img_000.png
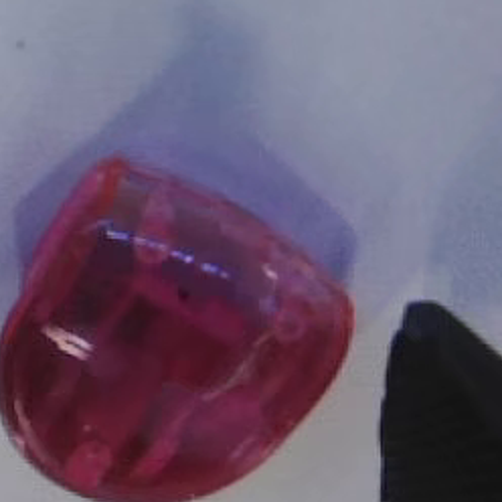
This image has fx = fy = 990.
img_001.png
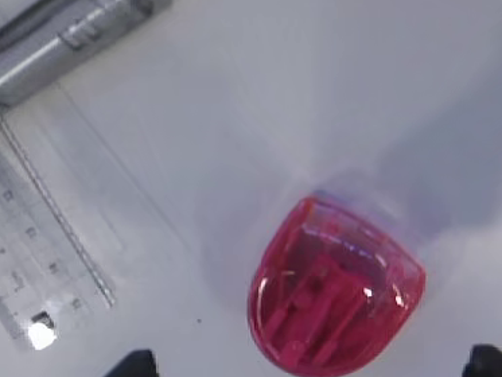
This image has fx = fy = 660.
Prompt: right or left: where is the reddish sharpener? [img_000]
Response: left

